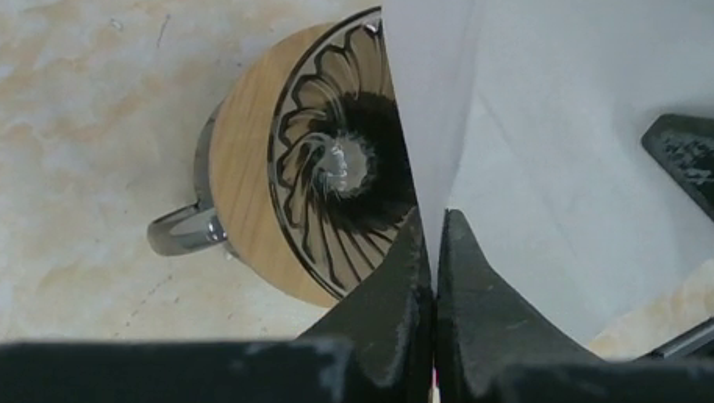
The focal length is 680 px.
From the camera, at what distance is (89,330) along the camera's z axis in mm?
349

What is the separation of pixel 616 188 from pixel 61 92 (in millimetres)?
278

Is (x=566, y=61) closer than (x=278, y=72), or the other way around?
(x=566, y=61)

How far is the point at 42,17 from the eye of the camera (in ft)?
1.102

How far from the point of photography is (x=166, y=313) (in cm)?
36.1

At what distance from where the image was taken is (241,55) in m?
0.371

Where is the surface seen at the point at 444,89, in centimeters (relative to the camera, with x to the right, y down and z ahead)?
(1.9, -2.3, 14.0)

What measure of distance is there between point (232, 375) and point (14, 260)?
337 mm

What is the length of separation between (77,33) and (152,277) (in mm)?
126

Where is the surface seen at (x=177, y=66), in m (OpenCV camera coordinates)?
(-0.092, -0.071, 0.359)

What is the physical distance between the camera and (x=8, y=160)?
1.093ft

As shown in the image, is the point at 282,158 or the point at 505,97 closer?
the point at 505,97

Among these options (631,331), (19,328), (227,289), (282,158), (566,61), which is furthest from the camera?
(631,331)

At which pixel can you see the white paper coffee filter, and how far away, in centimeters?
(561, 77), 14.7 centimeters

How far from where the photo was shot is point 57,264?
34.3 centimetres

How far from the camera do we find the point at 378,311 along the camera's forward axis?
0.091m

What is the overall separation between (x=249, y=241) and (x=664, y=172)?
6.44 inches

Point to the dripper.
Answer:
(302, 163)

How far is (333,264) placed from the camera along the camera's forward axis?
0.765 ft
